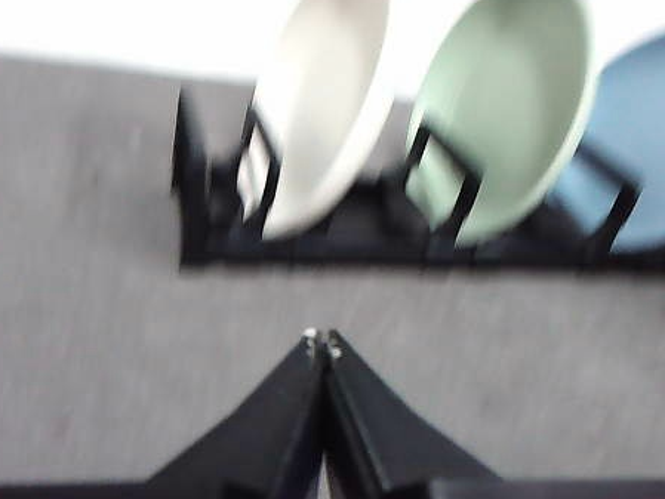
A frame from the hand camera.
Q1. How much distance separates the camera from the spot at pixel <184, 175> (cm)? Just the number.
A1. 44.1

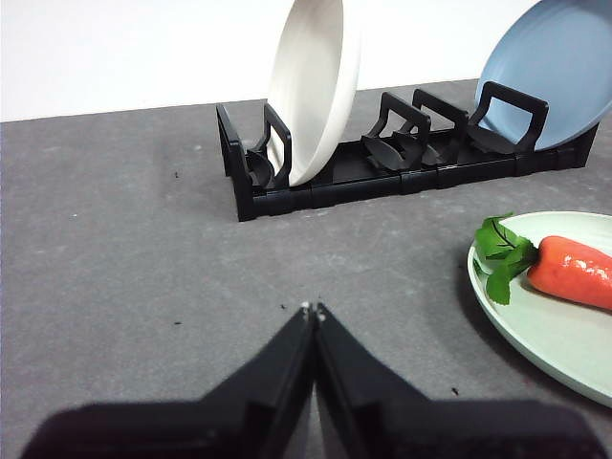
Q2. How much distance separates the camera from the spot at pixel <377, 196> (cm)? Just the number.
A2. 44.9

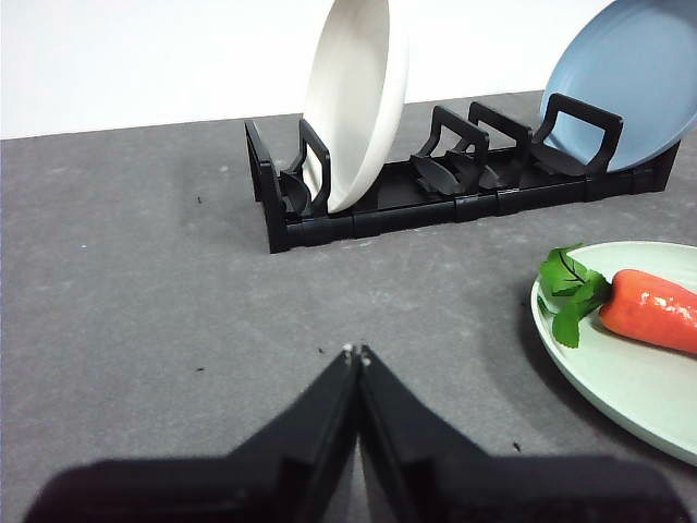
Q3. How much distance separates the camera from the spot at pixel <328, 23> (cm)? Just the number.
A3. 46.4

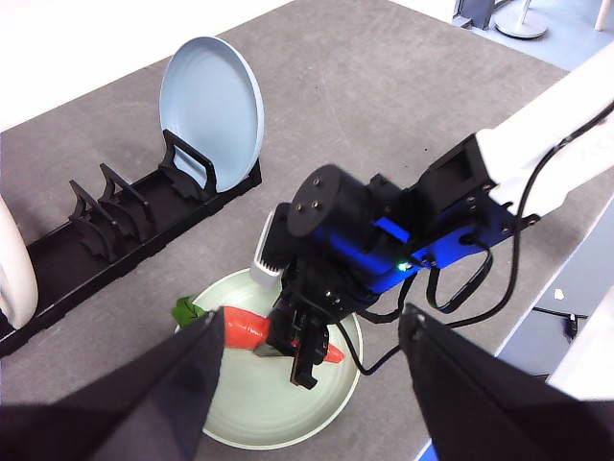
Q4. How much distance separates the camera from the spot at pixel <21, 123> (cm)? Just the number.
A4. 74.8

